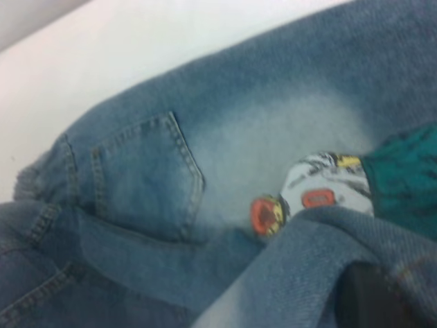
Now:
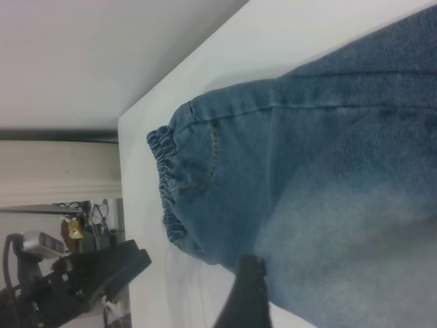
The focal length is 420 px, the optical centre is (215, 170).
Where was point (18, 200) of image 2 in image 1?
out of view
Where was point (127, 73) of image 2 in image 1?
out of view
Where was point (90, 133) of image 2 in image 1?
out of view
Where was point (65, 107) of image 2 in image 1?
out of view
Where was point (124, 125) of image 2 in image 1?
out of view
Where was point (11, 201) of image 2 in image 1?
out of view
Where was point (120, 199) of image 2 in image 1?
out of view
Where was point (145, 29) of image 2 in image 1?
out of view
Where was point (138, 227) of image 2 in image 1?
out of view
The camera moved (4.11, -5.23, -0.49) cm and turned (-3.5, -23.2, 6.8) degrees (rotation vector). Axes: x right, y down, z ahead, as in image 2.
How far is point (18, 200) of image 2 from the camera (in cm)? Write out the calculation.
Match in image 1: out of view, so can't triangulate
Depth: about 91.2 cm
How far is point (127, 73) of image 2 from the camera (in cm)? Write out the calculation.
Match in image 1: out of view, so can't triangulate
Depth: about 66.0 cm
